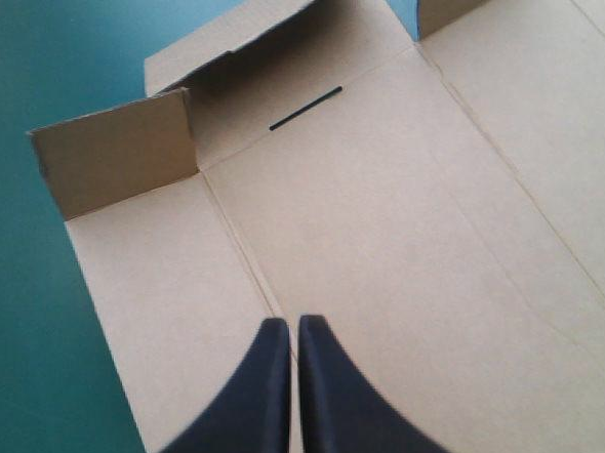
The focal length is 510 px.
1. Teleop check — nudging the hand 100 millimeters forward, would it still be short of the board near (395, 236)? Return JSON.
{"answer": true}
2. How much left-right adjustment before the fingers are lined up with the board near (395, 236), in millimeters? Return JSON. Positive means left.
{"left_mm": -71}
